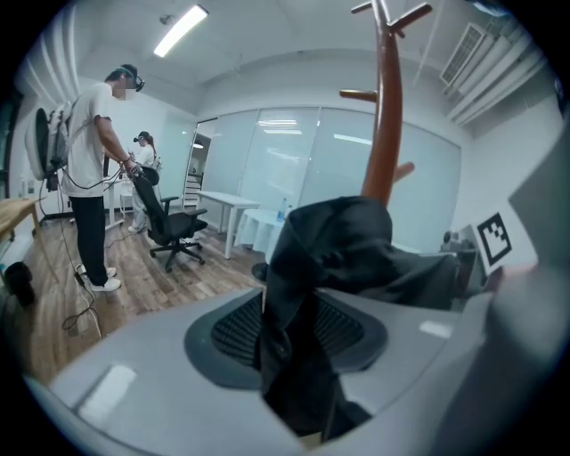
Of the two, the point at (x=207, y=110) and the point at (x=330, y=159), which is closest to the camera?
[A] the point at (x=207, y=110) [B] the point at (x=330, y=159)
[B]
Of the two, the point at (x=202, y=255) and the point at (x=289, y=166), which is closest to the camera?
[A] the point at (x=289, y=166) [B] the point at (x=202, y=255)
[B]
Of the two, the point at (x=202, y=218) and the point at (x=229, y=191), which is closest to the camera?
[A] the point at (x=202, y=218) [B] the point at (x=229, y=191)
[B]
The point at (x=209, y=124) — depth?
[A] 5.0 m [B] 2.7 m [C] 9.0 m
[B]
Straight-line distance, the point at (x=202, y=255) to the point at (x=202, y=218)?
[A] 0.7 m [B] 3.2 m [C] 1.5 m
[C]
